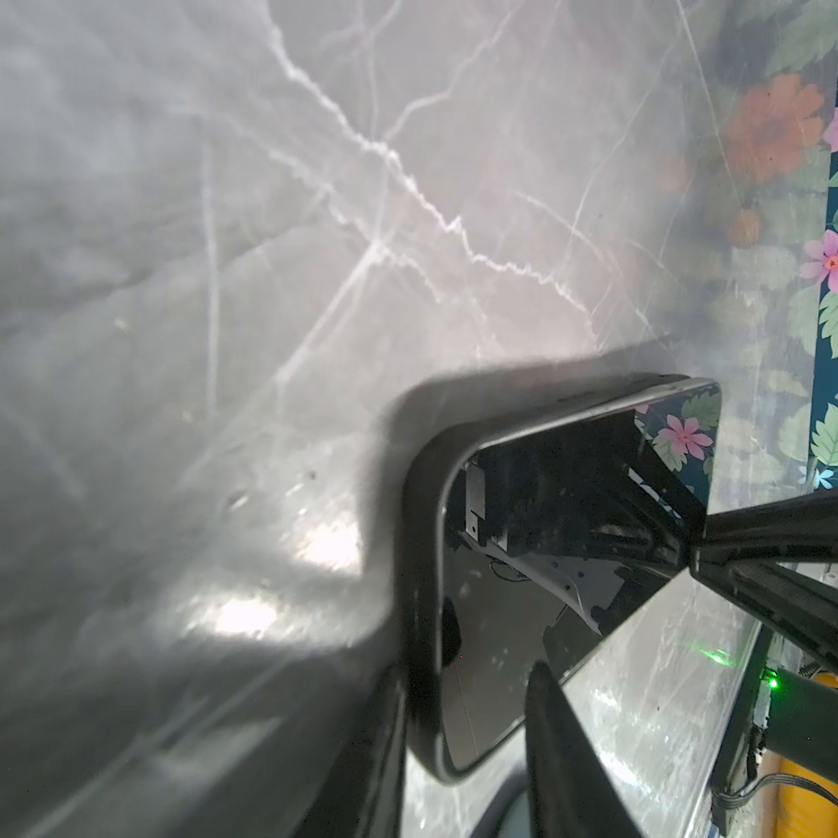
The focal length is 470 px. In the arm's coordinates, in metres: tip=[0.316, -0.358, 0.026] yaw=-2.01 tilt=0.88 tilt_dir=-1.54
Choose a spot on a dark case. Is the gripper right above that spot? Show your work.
Dark case: pixel (419, 580)
Where the gripper would land: (454, 686)
Error right in the picture ≈ -0.006 m
Error up in the picture ≈ 0.023 m
Picture right, in the arm's axes = (cos(yaw), sin(yaw)) = (cos(-2.01), sin(-2.01)) = (-0.425, -0.905)
Picture up, in the arm's axes = (-sin(yaw), cos(yaw)) = (0.905, -0.425)
Move = error right × picture right + error up × picture up = -0.006 × (-0.425, -0.905) + 0.023 × (0.905, -0.425) = (0.023, -0.004) m
Target = tip + move = (0.316, -0.358) + (0.023, -0.004) = (0.339, -0.362) m
Distance to move = √(0.023² + (-0.004)²) = 0.023 m
Lined up (within 0.02 m)? 0.023 ≥ 0.02, so no
